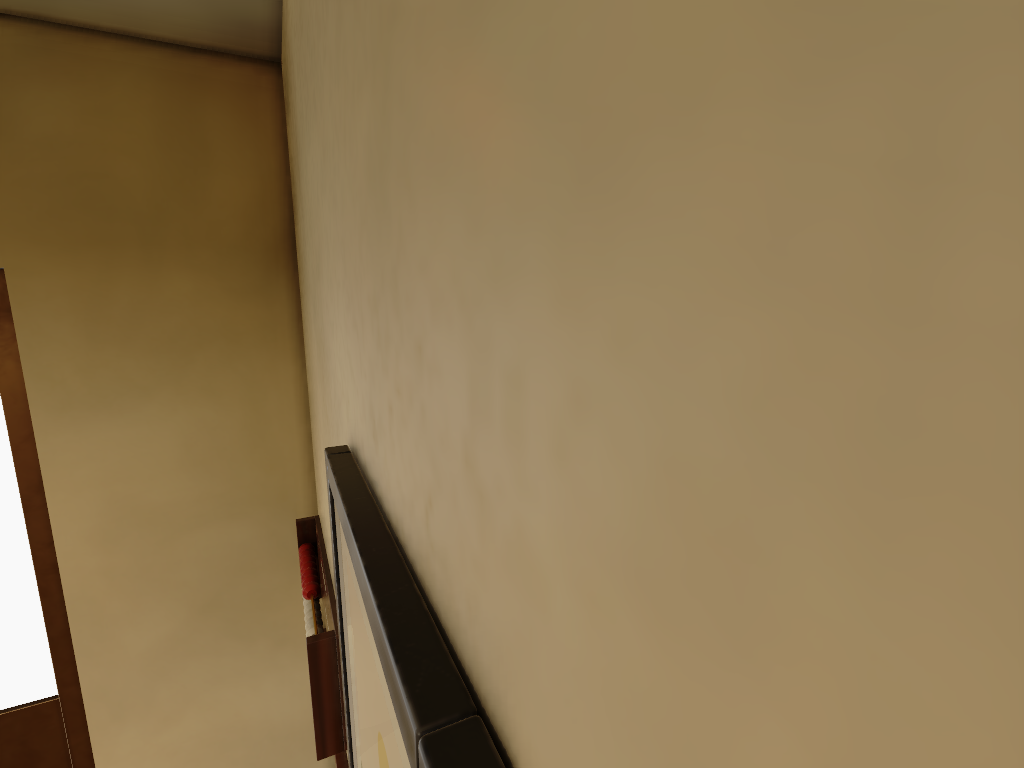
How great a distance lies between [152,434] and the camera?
4.091 feet

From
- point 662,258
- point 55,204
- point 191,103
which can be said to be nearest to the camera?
point 662,258

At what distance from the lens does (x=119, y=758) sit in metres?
1.329

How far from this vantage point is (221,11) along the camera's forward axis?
3.346 ft

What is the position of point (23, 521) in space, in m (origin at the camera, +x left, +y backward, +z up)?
(1.209, -1.208, -0.340)

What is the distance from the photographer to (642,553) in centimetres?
9.5

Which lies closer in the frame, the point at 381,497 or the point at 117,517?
the point at 381,497

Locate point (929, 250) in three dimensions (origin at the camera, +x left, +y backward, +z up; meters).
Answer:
(-0.042, -0.049, 0.014)

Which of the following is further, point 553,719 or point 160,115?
point 160,115

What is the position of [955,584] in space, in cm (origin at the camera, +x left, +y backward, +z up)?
(-4.5, -5.0, -2.0)

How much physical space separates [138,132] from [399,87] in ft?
4.297

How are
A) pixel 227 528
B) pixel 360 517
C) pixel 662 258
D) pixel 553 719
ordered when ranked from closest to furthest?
pixel 662 258 < pixel 553 719 < pixel 360 517 < pixel 227 528

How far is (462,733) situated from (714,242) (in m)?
0.189

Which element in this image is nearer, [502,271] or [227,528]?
[502,271]

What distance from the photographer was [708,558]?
8.0cm

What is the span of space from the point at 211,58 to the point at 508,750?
5.067 ft

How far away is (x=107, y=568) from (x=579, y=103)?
1.644 meters

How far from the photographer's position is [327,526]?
1.065 m

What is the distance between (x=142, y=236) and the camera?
1177 millimetres

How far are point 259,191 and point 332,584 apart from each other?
99.0 centimetres

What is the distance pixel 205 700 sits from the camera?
1.401 m

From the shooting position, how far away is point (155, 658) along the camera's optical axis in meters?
1.329

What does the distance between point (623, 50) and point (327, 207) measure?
53.2cm
